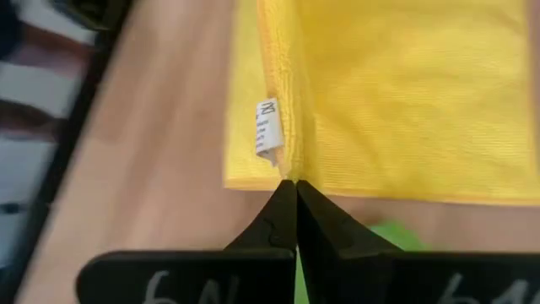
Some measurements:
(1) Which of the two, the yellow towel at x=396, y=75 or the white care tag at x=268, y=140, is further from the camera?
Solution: yellow towel
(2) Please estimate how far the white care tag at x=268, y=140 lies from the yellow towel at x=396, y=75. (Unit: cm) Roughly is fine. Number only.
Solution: 14
